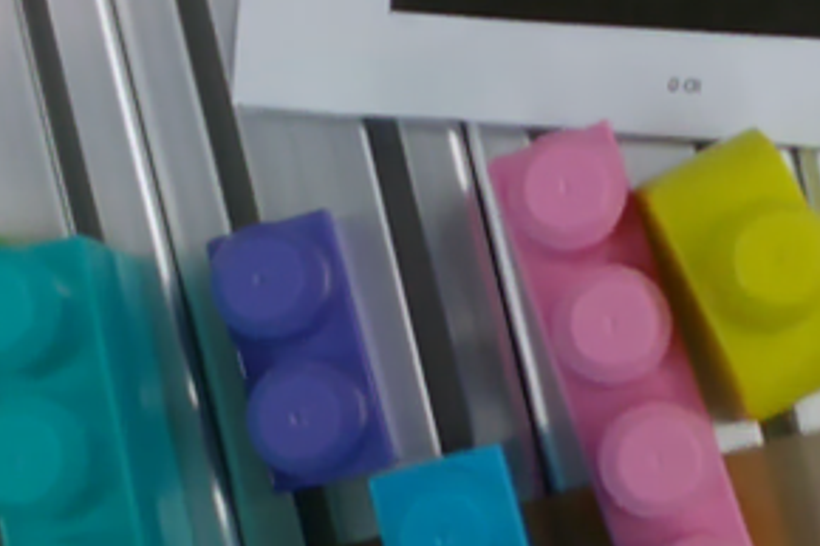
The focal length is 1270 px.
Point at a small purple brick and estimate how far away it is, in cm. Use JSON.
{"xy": [320, 431], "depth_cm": 28.6}
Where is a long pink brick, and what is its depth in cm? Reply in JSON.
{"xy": [671, 513], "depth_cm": 28.7}
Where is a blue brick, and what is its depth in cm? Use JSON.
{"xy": [43, 323], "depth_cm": 27.4}
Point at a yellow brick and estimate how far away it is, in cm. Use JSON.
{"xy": [747, 247], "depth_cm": 26.7}
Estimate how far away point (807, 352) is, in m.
0.28
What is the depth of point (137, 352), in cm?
30.8
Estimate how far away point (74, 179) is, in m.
0.33
